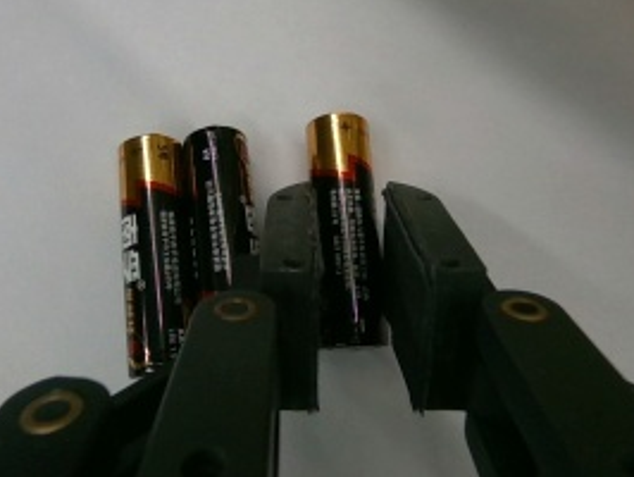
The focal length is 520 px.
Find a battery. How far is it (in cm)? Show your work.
Pixel: (337, 129)
Edge pixels: (338, 113), (354, 343)
Span in the image = sqrt((354 - 338)**2 + (343 - 113)**2) = 231 px
True span ~ 4.0 cm
Distance = focal length * true span / span in the image = 520 * 4.0 / 231 = 9.0 cm
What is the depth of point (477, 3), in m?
0.138
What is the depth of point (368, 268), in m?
0.088
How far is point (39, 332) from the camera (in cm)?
10.8
